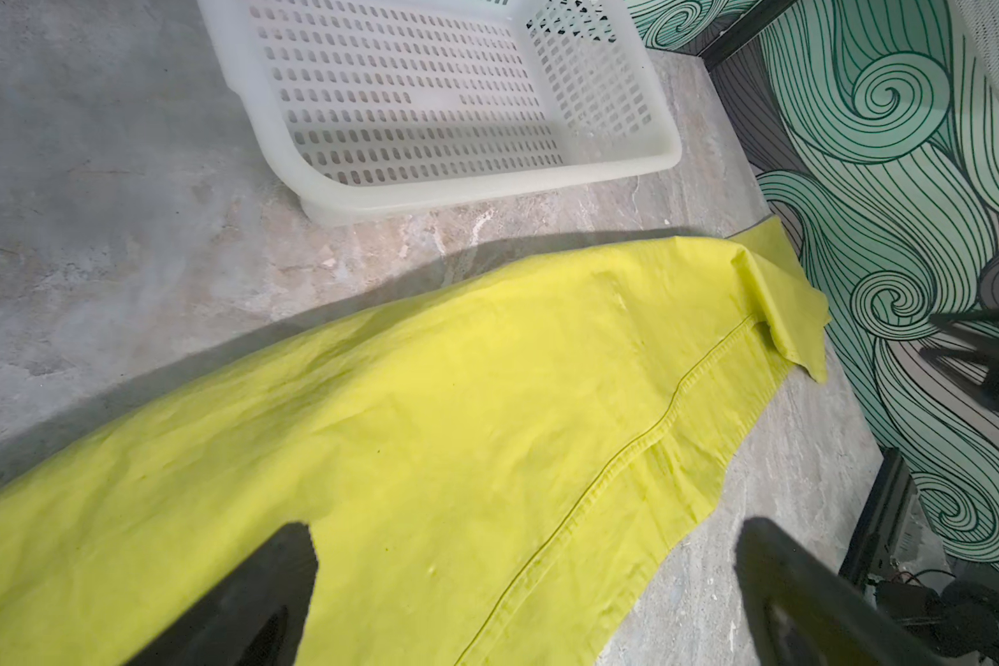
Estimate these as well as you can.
Vertical direction of the fabric located at column 496, row 433 from the white perforated basket located at column 433, row 55 in the frame: down
The correct sideways move for the gripper to line up with the fabric located at column 496, row 433 is to the left.
From the camera's view, the hand is located, with respect to the white perforated basket located at column 433, row 55, on the right.
